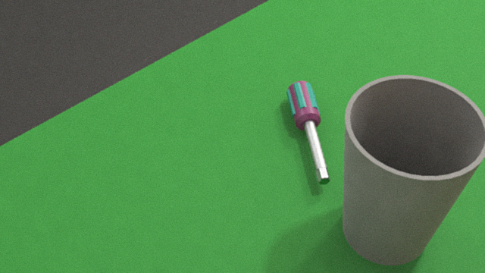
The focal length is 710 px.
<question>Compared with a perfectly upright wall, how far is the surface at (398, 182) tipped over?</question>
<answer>7°.</answer>
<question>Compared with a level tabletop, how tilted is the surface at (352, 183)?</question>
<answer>83°.</answer>
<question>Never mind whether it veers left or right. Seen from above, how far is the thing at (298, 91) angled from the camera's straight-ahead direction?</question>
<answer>10°.</answer>
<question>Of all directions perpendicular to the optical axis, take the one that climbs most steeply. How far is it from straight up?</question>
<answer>48°.</answer>
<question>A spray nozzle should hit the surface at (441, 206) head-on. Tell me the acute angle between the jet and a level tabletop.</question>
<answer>7°.</answer>
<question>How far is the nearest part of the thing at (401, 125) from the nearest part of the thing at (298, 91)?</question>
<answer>0.019 m.</answer>
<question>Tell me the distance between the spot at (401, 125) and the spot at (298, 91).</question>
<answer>0.113 m.</answer>
